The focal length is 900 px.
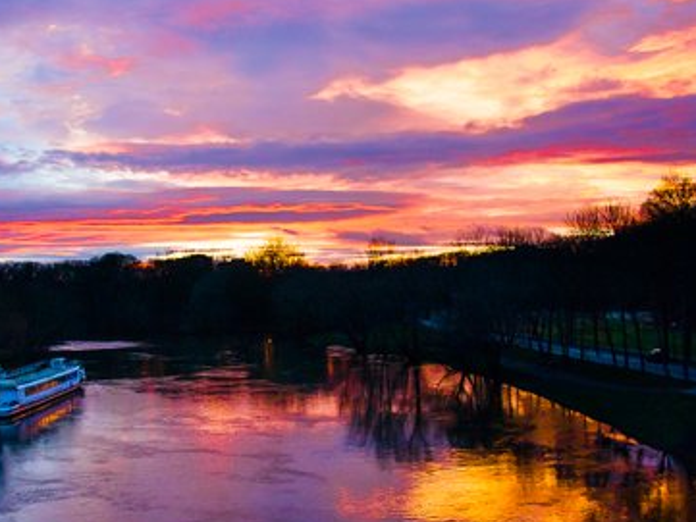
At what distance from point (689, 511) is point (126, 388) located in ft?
123

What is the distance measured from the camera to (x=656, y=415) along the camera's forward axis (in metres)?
39.6

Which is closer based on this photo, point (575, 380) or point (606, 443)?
point (606, 443)

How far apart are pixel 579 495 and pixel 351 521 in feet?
24.8

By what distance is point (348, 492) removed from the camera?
1062 inches

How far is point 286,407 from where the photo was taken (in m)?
45.8

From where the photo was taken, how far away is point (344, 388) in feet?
182

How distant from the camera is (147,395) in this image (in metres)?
50.9

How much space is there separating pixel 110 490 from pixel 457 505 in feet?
34.0

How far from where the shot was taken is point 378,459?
106ft

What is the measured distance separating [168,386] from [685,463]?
32287 millimetres

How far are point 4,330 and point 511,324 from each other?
115ft

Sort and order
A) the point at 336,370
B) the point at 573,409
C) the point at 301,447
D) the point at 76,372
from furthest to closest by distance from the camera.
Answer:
1. the point at 336,370
2. the point at 76,372
3. the point at 573,409
4. the point at 301,447

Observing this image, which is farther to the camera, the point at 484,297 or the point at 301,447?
the point at 484,297

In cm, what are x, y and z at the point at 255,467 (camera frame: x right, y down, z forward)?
(-316, 706, 3049)

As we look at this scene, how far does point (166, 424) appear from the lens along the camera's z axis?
39.6m

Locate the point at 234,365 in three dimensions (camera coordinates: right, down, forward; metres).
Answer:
(-8.99, 8.25, 70.44)

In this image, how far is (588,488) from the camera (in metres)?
28.5

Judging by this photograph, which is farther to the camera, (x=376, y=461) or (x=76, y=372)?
(x=76, y=372)

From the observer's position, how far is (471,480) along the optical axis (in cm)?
2899

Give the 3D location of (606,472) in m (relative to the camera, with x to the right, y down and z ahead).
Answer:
(8.45, 7.03, 30.82)

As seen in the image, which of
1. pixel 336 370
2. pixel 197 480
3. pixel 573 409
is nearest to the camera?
pixel 197 480

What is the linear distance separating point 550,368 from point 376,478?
32.1 metres
